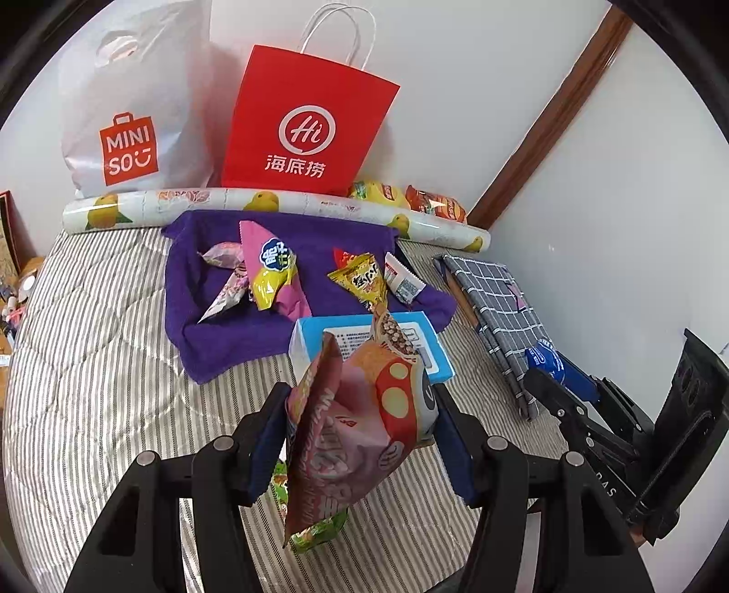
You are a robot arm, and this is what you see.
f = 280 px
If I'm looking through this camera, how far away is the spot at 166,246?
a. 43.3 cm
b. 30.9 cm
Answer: b
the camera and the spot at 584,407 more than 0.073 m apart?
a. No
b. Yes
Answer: b
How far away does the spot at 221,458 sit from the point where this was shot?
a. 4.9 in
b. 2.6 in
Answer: b
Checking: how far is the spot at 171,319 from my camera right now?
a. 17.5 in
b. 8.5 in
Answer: b
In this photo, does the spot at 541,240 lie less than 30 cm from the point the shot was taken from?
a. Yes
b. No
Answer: b
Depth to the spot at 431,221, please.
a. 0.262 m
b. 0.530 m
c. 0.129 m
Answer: b
